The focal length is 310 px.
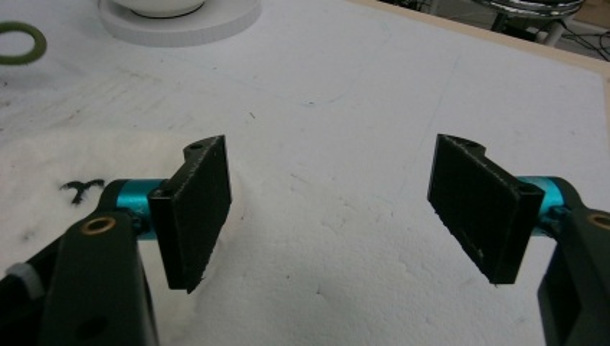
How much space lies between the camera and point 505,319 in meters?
0.145

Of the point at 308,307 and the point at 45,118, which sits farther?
the point at 45,118

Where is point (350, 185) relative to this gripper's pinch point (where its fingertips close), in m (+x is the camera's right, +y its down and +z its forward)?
(0.019, 0.001, 0.081)

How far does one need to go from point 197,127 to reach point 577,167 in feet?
0.859

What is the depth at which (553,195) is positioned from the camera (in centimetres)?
7.9

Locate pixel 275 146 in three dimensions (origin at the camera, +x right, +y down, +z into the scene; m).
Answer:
(-0.020, -0.018, 0.213)

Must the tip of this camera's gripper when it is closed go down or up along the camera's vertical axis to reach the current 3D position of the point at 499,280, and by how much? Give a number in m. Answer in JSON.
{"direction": "down", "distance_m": 0.021}

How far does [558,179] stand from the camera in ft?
0.275

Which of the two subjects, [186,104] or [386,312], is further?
[186,104]

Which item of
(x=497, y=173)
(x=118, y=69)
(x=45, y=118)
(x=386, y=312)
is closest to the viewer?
(x=497, y=173)

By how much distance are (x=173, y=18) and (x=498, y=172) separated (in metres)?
0.320

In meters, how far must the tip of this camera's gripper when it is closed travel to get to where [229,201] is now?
0.039

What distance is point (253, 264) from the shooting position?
0.159 m

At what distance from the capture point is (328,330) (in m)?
0.140

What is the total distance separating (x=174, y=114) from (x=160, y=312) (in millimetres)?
141

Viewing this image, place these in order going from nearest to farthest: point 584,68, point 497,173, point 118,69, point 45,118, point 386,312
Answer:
point 497,173
point 386,312
point 45,118
point 118,69
point 584,68

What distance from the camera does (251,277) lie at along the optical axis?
15.5cm

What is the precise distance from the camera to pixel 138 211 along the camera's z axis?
0.262ft

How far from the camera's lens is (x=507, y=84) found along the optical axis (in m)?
0.270

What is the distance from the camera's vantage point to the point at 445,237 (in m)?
0.172

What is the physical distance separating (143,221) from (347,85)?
0.214 meters

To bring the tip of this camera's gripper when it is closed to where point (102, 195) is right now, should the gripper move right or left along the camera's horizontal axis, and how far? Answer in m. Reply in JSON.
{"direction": "left", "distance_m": 0.062}

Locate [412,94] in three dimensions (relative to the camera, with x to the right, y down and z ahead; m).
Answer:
(0.088, -0.064, 0.256)

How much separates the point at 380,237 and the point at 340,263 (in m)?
0.028

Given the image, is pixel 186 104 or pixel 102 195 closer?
pixel 102 195

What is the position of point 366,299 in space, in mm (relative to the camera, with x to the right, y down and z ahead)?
(30, 61, 150)

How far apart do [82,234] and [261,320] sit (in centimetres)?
9.7
